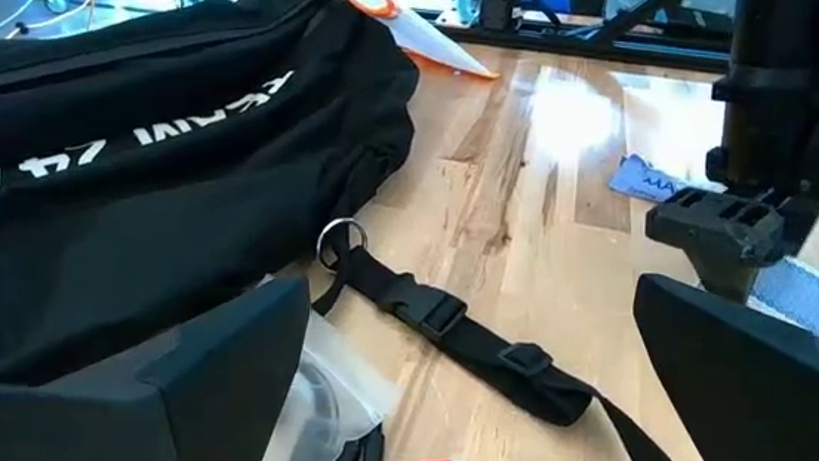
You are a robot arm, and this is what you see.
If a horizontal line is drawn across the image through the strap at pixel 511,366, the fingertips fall above it.
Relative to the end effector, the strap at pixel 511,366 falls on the right.
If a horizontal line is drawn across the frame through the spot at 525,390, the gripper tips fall above it.
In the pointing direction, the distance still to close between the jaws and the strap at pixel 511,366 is 11.5 cm.
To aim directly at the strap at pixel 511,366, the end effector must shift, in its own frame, down.
